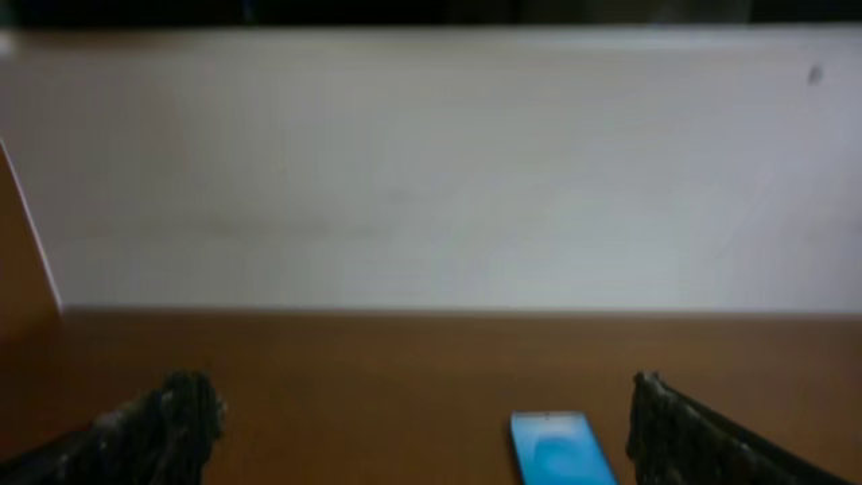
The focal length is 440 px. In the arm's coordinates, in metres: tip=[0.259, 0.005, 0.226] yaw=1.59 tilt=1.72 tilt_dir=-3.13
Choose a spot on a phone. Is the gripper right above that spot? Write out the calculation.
Phone: pixel (560, 458)
Spot straight below the gripper: below the picture
Offset right in the picture: about 0.109 m
Offset up in the picture: about 0.223 m
Picture right, in the arm's axes = (cos(yaw), sin(yaw)) = (cos(1.59), sin(1.59)) = (-0.019, 1.000)
Picture up, in the arm's axes = (-sin(yaw), cos(yaw)) = (-1.000, -0.019)
Move = offset right * picture right + offset up * picture up = 0.109 * (-0.019, 1.000) + 0.223 * (-1.000, -0.019) = (-0.225, 0.105) m
Target = tip + move = (0.259, 0.005) + (-0.225, 0.105) = (0.034, 0.110) m
Distance to move = sqrt((-0.225)^2 + 0.105^2) = 0.248 m
Lined up (within 0.02 m)? 0.248 >= 0.02, so no
